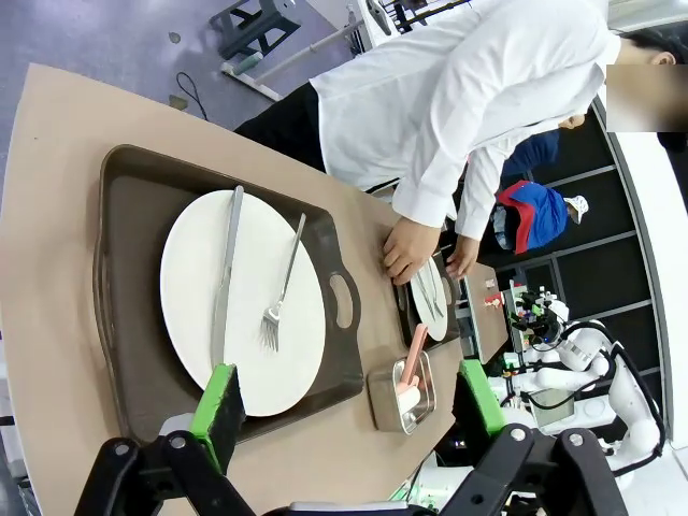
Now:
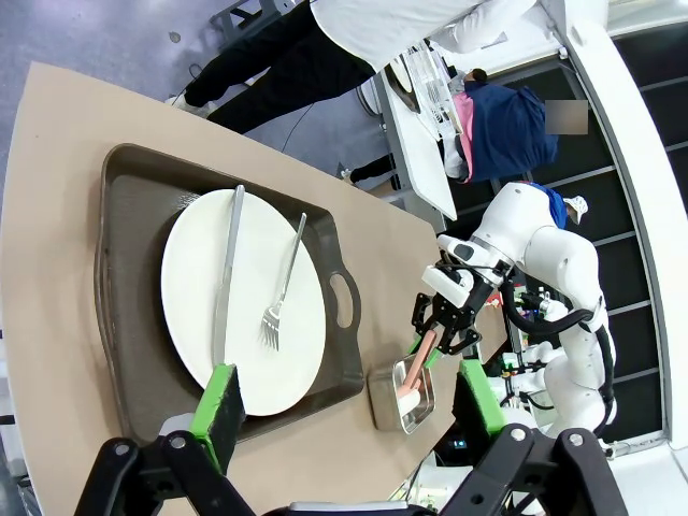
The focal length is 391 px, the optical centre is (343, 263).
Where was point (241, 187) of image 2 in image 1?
[240, 188]
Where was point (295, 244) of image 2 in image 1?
[294, 245]
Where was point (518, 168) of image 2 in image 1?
[519, 167]
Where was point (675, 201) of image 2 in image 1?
[676, 198]
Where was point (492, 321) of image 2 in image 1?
[493, 321]
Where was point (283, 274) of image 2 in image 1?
[282, 275]
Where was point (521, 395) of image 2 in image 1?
[522, 394]
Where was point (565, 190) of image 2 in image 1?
[566, 190]
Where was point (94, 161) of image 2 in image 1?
[92, 163]
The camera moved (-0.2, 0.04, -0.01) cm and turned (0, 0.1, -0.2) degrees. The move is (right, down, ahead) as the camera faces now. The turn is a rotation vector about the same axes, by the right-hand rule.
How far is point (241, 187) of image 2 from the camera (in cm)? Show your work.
Same point in image 1: (240, 188)
Lens distortion: small
Without the rotation = (240, 188) rotated by (0, -0.1, 0.2) degrees = (240, 188)
Parallax in x = 240 - 241 = -1 px, too small to triangulate
Estimated depth ~ 43.5 cm
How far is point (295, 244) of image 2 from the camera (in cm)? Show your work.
Same point in image 1: (294, 245)
Lens distortion: small
Without the rotation = (294, 245) rotated by (0, -0.1, 0.2) degrees = (293, 245)
Parallax in x = 293 - 295 = -2 px, too small to triangulate
Estimated depth ~ 51.9 cm
